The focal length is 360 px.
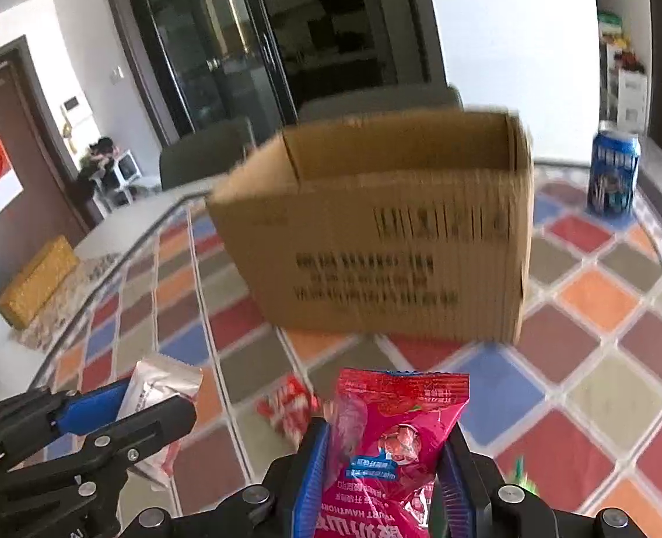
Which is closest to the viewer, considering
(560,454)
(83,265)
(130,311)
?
(560,454)

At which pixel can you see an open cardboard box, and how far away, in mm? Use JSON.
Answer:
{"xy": [377, 231], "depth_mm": 225}

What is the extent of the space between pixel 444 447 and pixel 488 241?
0.143m

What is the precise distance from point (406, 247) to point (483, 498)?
0.576ft

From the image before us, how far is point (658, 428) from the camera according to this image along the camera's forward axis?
0.505 feet

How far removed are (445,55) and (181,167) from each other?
981 millimetres

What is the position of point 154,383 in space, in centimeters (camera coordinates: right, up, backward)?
(-7.8, -4.5, -13.7)

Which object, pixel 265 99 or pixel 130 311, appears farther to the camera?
pixel 265 99

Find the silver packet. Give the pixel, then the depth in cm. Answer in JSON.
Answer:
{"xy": [161, 383], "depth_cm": 13.7}

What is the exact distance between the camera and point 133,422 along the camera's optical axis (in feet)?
0.358

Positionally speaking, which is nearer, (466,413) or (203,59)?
(466,413)

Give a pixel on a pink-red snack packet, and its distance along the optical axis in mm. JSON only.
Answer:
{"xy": [391, 464], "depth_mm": 87}

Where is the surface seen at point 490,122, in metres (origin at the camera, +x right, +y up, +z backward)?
(0.133, 0.134, -0.276)

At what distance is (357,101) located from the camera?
28.08 inches

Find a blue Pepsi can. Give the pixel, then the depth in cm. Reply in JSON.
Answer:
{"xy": [613, 173], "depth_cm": 30.8}

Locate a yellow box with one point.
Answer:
(38, 277)

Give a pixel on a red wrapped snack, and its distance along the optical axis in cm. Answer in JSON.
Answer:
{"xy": [286, 404], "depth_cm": 26.0}

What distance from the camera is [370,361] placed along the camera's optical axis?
286mm

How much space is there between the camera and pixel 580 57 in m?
0.908

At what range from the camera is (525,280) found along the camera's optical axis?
209mm

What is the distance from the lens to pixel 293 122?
5.398ft

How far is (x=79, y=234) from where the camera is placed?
2.011m

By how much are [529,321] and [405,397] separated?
22.2cm
